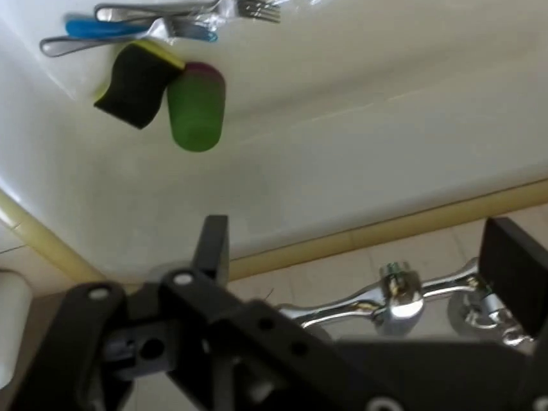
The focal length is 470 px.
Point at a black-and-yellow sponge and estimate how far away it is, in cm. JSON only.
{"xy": [138, 87], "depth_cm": 59.7}
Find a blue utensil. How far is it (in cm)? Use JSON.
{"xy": [104, 27], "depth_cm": 54.3}
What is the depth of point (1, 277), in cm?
57.9
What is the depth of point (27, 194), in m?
0.54
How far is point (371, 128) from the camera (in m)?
0.66
